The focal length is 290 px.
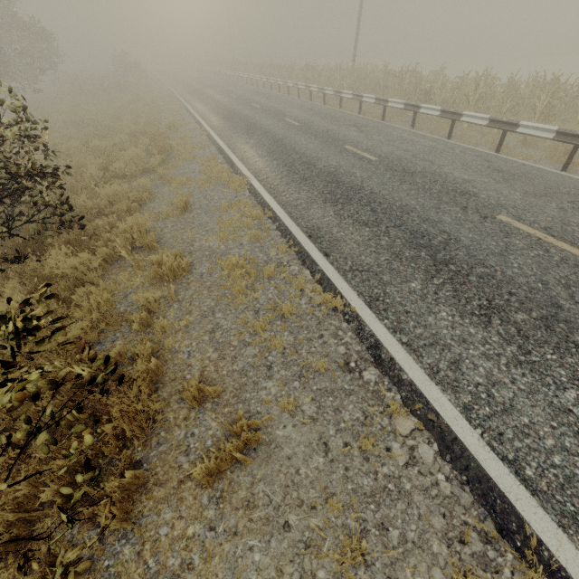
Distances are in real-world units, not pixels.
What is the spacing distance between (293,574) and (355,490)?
75 cm

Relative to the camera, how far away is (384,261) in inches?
186

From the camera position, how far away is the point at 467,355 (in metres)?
3.27

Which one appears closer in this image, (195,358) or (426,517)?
(426,517)

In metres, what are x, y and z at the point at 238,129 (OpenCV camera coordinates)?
(-2.27, -7.09, 12.86)

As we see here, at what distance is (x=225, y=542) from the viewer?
229 cm

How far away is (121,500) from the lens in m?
2.42

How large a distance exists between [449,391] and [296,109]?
1717 cm

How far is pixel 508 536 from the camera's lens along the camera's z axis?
219 cm

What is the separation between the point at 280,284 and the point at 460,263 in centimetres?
283

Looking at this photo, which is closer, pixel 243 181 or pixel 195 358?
pixel 195 358

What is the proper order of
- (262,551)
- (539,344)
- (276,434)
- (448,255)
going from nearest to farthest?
(262,551)
(276,434)
(539,344)
(448,255)

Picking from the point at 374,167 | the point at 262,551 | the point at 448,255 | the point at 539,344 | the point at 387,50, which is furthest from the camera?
the point at 387,50

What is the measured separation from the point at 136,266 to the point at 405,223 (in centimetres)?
509

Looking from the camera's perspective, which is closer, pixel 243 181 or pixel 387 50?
pixel 243 181

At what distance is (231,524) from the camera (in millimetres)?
2375

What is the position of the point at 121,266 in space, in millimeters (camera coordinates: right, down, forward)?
(-3143, -432, 5422)

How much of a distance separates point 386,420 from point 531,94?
14.9m

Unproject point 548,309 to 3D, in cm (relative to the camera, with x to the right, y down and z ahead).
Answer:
(328, 26, 366)

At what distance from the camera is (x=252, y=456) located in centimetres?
276

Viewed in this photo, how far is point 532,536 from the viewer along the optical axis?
2.13 meters
